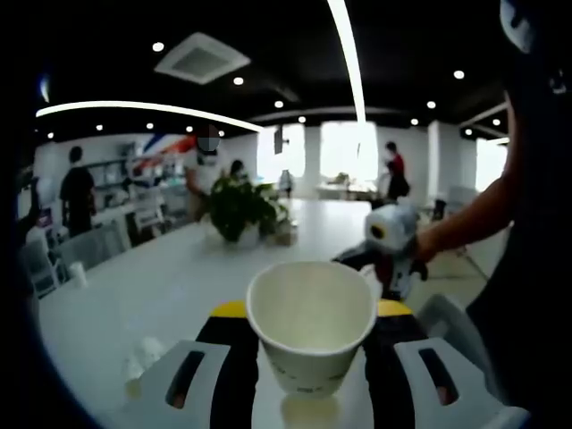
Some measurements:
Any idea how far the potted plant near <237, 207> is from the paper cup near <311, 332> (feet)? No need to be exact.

2 ft

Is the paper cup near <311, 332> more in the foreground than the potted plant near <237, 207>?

Yes

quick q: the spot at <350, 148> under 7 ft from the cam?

No

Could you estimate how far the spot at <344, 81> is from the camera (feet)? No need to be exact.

10 ft

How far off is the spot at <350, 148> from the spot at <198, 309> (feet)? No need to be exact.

18 ft

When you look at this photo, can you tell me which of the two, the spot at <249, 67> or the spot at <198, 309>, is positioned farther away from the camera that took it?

The spot at <249, 67>

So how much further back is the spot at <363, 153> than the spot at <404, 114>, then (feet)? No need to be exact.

4 ft

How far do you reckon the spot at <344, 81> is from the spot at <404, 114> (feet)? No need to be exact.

6 ft

